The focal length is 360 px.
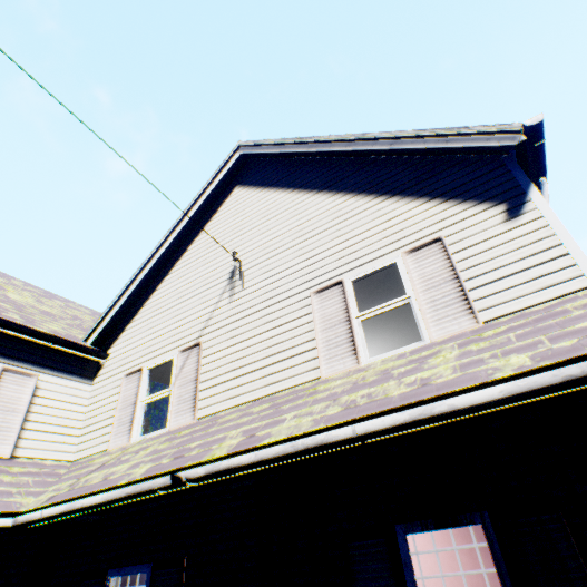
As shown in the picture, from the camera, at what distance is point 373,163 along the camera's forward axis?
6.92 m

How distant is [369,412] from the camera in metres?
3.56

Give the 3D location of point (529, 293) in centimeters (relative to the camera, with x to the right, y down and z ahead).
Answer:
(298, -1, 428)

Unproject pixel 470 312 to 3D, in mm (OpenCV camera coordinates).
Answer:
(2361, 244, 4586)

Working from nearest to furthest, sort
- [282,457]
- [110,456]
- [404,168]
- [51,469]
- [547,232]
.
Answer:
[282,457] < [547,232] < [404,168] < [110,456] < [51,469]

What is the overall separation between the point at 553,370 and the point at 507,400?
0.42 meters

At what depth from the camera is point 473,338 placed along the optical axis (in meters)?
4.15

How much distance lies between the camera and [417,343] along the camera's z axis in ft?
16.1

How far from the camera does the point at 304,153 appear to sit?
307 inches

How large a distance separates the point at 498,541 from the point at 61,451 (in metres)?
8.29

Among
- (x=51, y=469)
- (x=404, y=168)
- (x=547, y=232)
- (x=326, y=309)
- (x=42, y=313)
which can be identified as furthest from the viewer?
(x=42, y=313)

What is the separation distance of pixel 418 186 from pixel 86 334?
8550 mm

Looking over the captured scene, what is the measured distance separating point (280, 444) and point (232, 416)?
2.26m

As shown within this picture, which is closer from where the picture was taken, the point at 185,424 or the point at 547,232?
the point at 547,232

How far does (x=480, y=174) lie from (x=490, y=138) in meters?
0.54

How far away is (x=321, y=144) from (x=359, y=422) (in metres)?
5.96

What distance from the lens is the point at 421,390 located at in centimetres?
348

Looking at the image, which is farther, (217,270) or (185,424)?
(217,270)

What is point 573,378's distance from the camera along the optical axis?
257cm

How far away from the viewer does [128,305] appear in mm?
9571

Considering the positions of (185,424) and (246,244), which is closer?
(185,424)

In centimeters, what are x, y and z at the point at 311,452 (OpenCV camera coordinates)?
(19, 158, 362)

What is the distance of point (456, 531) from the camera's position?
6957mm
